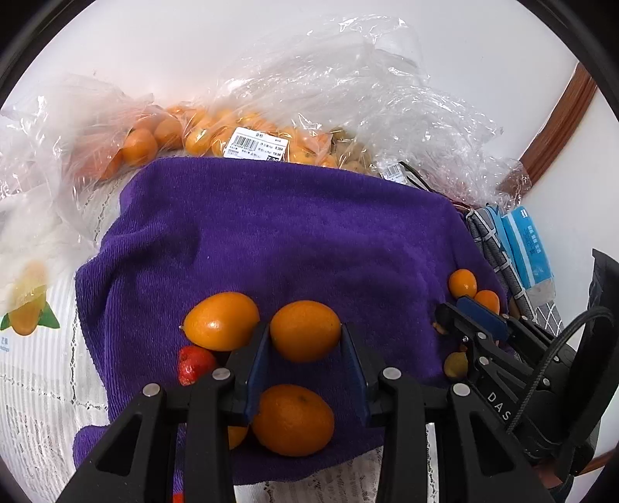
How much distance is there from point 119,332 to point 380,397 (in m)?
0.118

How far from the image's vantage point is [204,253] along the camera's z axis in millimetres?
157

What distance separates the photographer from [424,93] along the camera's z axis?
246mm

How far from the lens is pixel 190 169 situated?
0.156 meters

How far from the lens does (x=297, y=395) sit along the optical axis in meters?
0.102

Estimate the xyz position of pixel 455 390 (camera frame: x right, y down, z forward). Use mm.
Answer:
(52, 43, 63)

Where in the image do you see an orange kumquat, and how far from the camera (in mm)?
(306, 331), 107 mm

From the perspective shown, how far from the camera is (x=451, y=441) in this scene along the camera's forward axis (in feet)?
0.158

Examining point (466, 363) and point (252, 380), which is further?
point (466, 363)

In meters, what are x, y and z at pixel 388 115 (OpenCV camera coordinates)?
(0.111, -0.206, 0.255)

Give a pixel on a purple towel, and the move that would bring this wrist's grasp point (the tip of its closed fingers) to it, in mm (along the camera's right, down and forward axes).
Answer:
[294, 232], offset (-9, -64, 60)

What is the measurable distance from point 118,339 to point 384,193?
0.822ft

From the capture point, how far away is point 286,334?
107 millimetres

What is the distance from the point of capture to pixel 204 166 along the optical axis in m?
0.160

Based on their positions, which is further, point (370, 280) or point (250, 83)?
point (250, 83)

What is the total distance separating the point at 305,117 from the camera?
0.235 metres

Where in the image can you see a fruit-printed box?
(27, 310)

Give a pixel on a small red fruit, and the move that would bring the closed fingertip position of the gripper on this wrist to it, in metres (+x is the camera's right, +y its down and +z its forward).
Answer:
(195,364), offset (-0.054, 0.012, -0.028)

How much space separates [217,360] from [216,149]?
0.193 m

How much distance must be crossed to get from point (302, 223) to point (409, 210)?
131 mm
